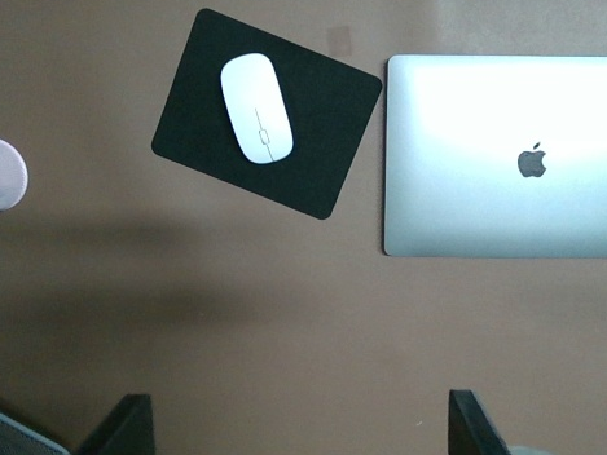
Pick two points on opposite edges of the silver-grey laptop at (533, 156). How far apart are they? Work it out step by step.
Physical size ≈ 20.8 cm
Edges: (532, 257), (534, 58)
Size in pixels = √((534 - 532)² + (257 - 58)²) = 199 px
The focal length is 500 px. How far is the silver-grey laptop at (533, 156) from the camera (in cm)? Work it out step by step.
Distance from the camera = focal length × physical size / size in pixels = 500 × 20.8 / 199 = 52.3 cm
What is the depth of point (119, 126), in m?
0.53
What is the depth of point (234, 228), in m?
0.55
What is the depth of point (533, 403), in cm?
57.2
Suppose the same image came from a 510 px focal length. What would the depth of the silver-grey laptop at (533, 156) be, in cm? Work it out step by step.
Distance from the camera = focal length × physical size / size in pixels = 510 × 20.8 / 199 = 53.3 cm
